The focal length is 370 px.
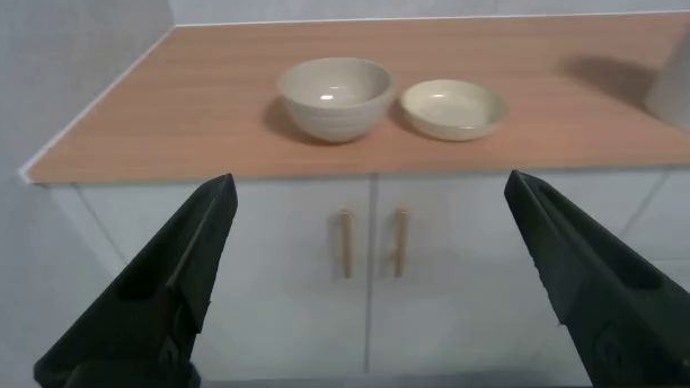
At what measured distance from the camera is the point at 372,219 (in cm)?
50.8

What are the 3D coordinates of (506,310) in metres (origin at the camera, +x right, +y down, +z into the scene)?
(0.297, 0.216, 0.665)

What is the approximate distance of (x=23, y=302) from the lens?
0.438 m

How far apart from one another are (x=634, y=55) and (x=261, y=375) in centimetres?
104.0

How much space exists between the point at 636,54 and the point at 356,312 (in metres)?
0.709

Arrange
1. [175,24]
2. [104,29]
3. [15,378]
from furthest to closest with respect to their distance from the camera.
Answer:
[175,24] → [104,29] → [15,378]

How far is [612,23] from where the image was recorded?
79.6 centimetres

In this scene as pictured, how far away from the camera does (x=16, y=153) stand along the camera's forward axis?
42.4 cm

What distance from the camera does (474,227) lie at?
514 mm

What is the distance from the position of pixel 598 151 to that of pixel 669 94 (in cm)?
14.5

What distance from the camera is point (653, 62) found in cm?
64.9

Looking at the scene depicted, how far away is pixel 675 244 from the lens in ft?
1.773

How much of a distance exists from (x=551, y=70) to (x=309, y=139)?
450mm

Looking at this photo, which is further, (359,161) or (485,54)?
(485,54)

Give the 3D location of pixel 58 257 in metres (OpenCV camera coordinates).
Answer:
(-0.392, 0.087, 0.489)

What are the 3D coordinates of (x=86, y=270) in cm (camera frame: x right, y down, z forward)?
(-39.2, 11.6, 54.3)

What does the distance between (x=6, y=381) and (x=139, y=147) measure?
31.3 cm

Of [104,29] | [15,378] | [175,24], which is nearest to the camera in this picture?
[15,378]

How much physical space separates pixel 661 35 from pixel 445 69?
492 millimetres

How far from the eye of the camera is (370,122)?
0.427m

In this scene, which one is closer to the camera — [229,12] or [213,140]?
[213,140]

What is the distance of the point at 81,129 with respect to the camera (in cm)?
50.7

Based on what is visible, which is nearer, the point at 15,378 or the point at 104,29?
the point at 15,378
